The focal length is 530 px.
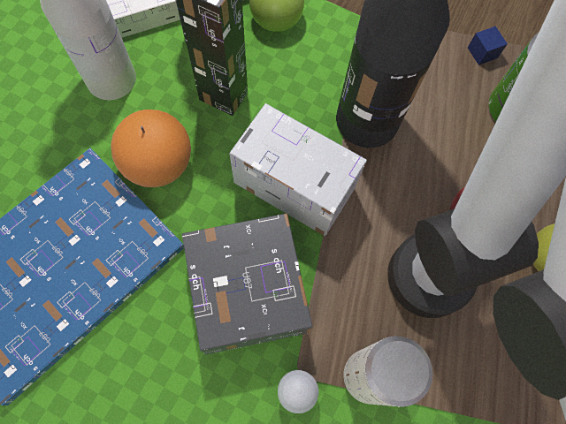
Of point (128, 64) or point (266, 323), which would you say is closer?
point (266, 323)

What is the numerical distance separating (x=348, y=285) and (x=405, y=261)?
68 millimetres

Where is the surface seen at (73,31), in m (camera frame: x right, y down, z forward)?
(-0.203, -0.176, 0.515)

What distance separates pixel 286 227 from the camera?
0.531 metres

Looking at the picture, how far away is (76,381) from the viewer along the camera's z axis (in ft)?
1.740

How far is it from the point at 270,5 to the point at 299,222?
258 mm

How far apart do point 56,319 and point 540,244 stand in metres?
0.501

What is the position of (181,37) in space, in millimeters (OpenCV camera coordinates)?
(-128, -220, 667)

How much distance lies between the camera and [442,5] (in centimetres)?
42.9

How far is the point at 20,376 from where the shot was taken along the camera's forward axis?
516 millimetres

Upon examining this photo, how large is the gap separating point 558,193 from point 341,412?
35.0cm

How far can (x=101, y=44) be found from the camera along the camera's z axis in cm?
54.5

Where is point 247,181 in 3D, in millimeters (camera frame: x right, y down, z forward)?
(-39, -33, 573)

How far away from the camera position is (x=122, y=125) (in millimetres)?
547

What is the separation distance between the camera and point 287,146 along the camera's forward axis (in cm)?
53.2

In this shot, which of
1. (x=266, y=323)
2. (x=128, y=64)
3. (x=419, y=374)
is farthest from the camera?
(x=128, y=64)

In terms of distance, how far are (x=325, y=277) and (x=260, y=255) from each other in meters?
0.088

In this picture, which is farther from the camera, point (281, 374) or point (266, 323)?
point (281, 374)

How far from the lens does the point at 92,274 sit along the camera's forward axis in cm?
55.1

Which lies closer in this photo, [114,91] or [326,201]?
[326,201]

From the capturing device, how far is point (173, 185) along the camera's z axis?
0.602m

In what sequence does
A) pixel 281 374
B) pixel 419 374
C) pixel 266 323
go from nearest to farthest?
1. pixel 419 374
2. pixel 266 323
3. pixel 281 374

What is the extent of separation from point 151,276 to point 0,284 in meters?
0.152
